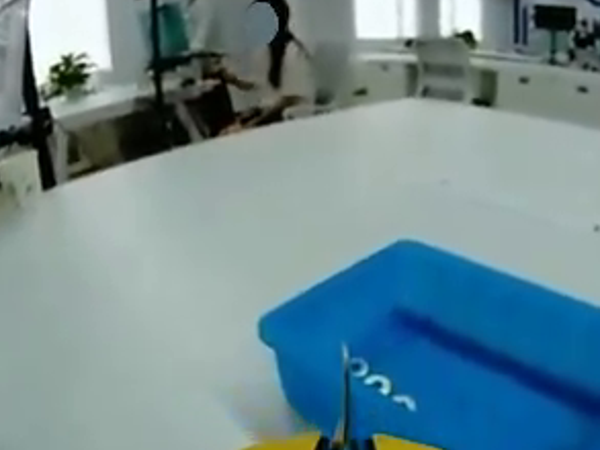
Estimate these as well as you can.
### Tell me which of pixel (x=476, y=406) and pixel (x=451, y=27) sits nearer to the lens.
pixel (x=476, y=406)

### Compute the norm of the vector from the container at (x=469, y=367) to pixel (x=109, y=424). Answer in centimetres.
21

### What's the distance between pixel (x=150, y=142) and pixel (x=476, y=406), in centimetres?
265

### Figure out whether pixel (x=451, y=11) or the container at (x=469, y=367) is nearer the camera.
container at (x=469, y=367)

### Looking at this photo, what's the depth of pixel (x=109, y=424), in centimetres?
21

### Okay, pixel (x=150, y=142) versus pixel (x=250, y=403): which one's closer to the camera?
pixel (x=250, y=403)

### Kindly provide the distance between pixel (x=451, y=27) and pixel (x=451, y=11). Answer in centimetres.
25

